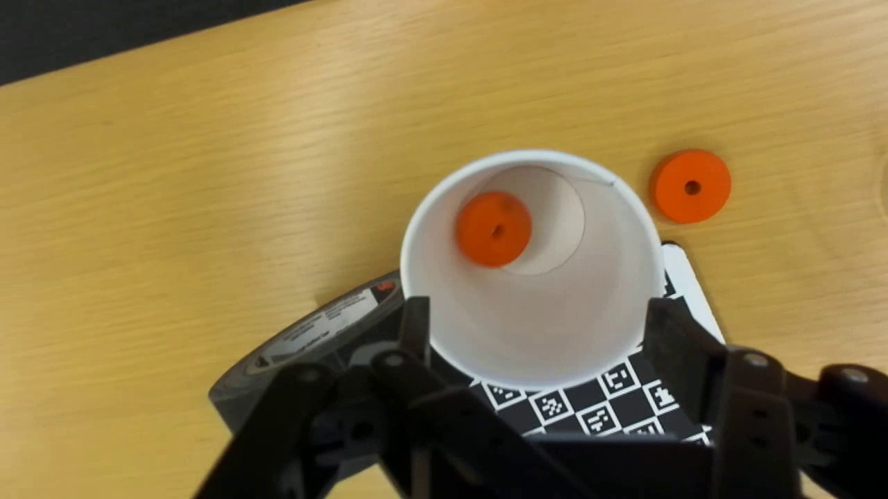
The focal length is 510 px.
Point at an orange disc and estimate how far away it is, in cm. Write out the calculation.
Pixel: (486, 242)
Opposite edges: (493, 191), (493, 267)
Span in pixels = 267 − 191 = 76 px
Physical span ≈ 3.8 cm
Distance = focal length × physical span ÷ span in pixels = 510 × 3.8 ÷ 76 = 25.5 cm
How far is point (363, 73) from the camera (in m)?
0.270
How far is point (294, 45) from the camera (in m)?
0.272
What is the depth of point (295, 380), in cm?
10.9
